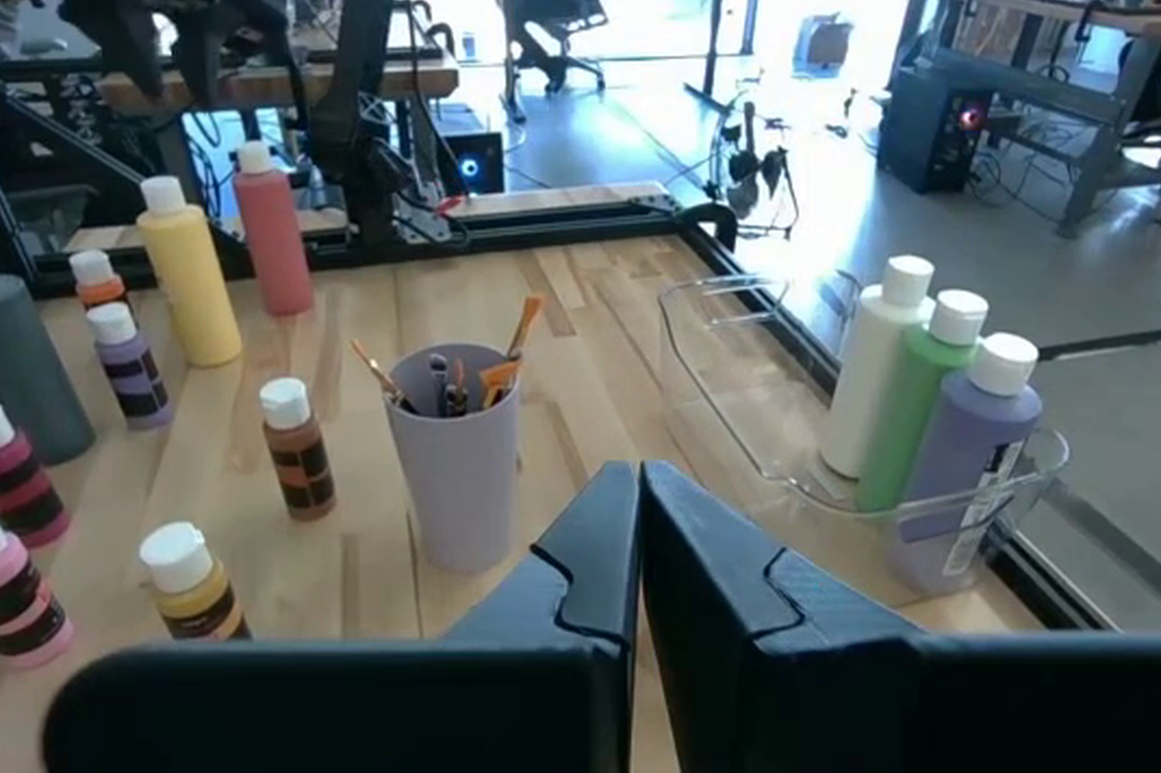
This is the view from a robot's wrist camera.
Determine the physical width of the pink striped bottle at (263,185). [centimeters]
Looks like 5 cm.
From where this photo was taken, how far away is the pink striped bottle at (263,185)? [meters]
Looks like 0.63 m.
